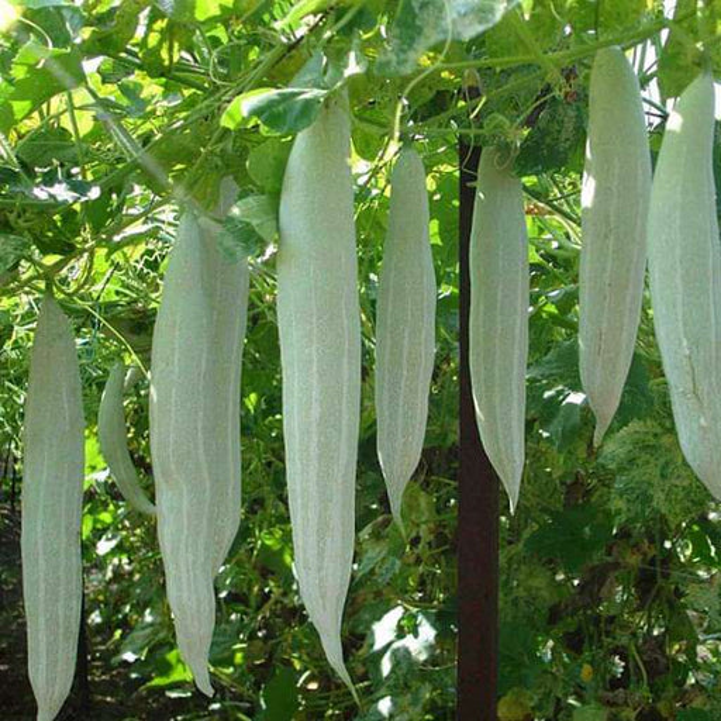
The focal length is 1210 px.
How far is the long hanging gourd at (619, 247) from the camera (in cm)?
77.5
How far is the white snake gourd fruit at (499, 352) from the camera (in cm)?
89.7
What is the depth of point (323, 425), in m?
0.725
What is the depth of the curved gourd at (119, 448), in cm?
138.5
